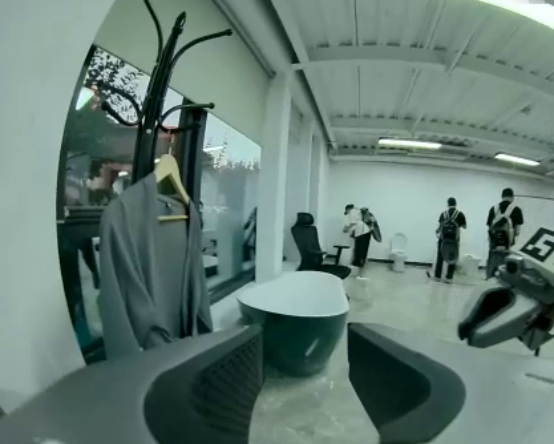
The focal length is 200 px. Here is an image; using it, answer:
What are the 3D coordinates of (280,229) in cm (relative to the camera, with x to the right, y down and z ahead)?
(3.8, 7.1, 196.4)

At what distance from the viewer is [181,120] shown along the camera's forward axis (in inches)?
42.65

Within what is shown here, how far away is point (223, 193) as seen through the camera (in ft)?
5.204

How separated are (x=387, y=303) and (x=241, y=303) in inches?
84.73

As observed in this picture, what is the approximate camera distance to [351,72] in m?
2.015

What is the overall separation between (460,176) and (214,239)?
505.4 centimetres

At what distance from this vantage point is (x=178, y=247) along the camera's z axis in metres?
0.545

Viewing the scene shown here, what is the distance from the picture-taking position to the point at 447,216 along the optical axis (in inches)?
102.46

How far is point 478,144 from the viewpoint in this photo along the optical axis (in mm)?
2740

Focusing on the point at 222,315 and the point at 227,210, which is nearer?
the point at 222,315

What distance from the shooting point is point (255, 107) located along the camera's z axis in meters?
1.660

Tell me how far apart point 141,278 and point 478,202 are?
557.0 cm

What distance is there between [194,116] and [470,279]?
472.4 cm

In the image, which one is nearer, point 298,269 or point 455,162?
point 298,269

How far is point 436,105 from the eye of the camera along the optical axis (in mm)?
2172

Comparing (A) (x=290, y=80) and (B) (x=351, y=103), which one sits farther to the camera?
(B) (x=351, y=103)

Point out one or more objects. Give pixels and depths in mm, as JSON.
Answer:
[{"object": "robe", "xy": [149, 271], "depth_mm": 356}]

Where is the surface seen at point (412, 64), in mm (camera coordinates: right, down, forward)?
(1269, -1593, 1416)
